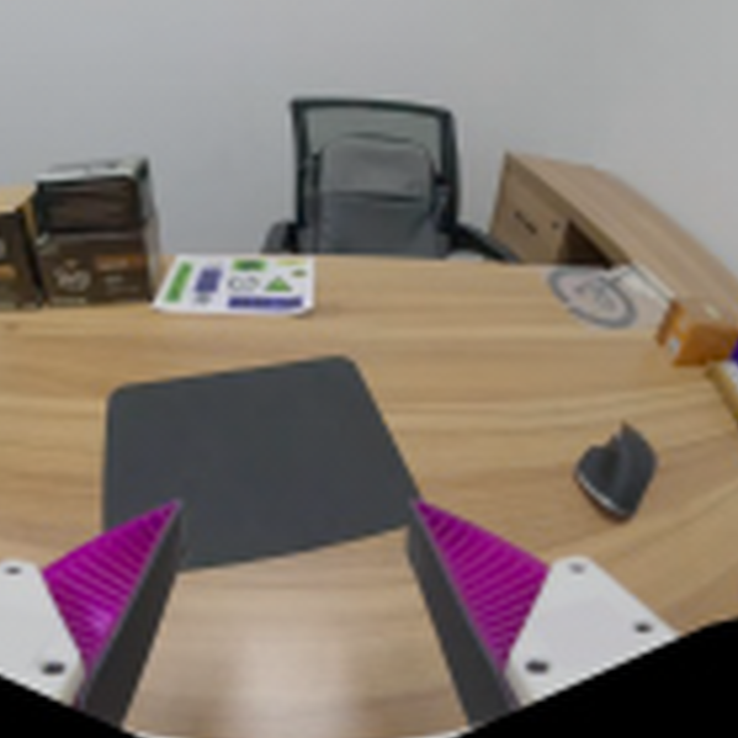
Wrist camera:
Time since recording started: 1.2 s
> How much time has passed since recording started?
1.2 s
> Farther one, the point at [135, 92] or the point at [315, 719]?
Probably the point at [135, 92].
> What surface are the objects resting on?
A light wooden desk
> is the point at [305, 576] behind the point at [289, 188] depth-wise
Nope
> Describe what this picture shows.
A two-fingered gripper with purple ribbed fingers reaches over a wooden desk with a dark mouse pad, a mouse and some boxes, with an office chair behind it.
> please estimate depth for the pale wood-grain tabletop @ [501, 374]
About 51.6 cm.
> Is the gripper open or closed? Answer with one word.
Open
